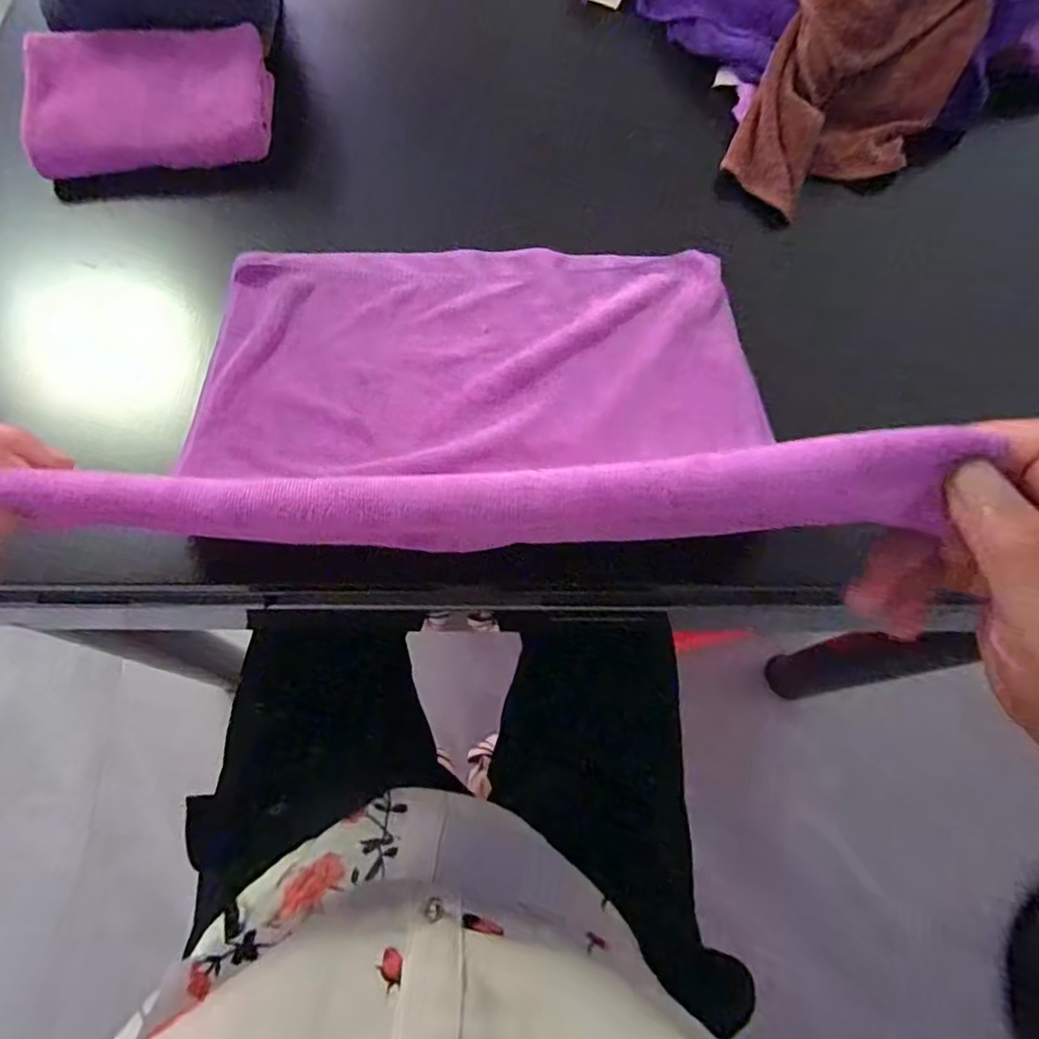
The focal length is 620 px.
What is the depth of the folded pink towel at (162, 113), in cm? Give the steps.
Endpoints: (20, 111), (274, 100)
Actual size: about 18.6 cm
Size in pixels = sqrt((274 - 20)^2 + (111 - 100)^2) = 254 px
Distance = focal length * actual size / size in pixels = 620 * 18.6 / 254 = 45.4 cm
